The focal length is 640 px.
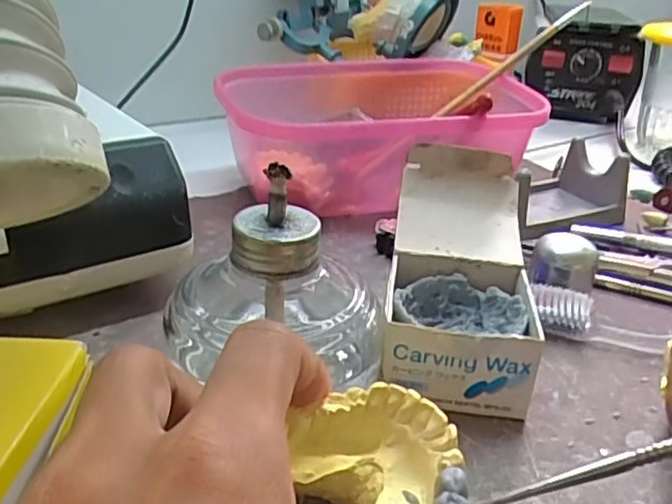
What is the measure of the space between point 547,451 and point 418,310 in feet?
0.241

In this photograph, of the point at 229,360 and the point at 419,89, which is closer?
the point at 229,360

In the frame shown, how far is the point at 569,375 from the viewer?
257 millimetres

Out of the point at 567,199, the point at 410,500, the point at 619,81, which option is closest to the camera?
the point at 410,500

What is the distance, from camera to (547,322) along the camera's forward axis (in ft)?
0.912

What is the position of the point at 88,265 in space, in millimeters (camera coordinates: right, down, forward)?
(-98, 5, 255)

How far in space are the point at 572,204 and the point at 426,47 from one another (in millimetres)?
176

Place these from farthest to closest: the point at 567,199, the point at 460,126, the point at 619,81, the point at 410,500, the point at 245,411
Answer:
the point at 619,81, the point at 567,199, the point at 460,126, the point at 410,500, the point at 245,411

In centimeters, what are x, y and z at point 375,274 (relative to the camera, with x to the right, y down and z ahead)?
(2.0, 1.1, 32.2)

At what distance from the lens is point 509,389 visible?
225 millimetres

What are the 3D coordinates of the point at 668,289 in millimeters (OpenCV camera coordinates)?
(164, 19, 318)

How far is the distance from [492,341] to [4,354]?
0.153 m

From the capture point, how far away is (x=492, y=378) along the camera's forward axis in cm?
22.3

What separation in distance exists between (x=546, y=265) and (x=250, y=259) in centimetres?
16.8

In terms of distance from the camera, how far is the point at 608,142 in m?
0.573

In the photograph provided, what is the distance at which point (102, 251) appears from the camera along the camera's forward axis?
25.7cm

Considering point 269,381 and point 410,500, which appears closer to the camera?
point 269,381

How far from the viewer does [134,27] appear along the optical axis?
568 mm

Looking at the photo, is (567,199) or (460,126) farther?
(567,199)

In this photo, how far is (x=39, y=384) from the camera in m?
0.181

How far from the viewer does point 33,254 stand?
0.242m

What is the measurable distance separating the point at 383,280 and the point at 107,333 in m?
0.130

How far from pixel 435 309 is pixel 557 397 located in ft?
0.189
